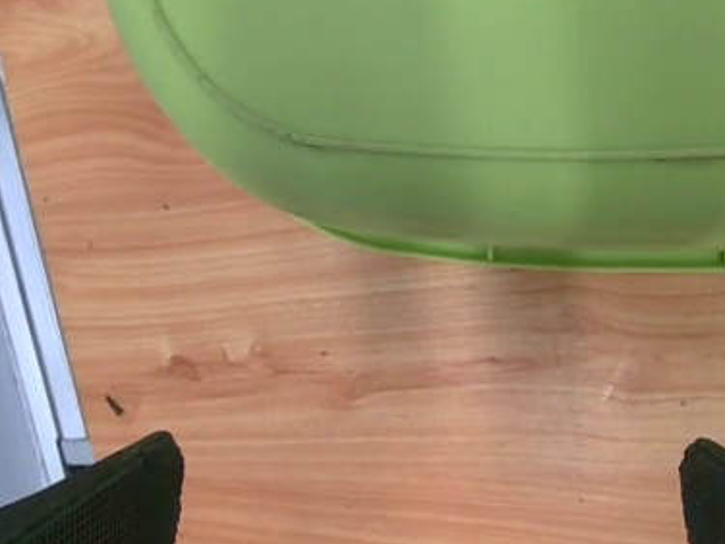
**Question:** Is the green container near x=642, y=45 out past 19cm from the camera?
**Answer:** no

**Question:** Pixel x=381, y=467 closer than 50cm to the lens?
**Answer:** yes

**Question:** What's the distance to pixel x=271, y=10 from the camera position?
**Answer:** 14.8cm

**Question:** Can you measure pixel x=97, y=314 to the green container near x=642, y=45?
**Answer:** 19.5cm

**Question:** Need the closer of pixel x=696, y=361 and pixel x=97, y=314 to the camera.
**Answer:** pixel x=696, y=361

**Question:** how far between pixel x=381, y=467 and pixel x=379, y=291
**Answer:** 5.5cm

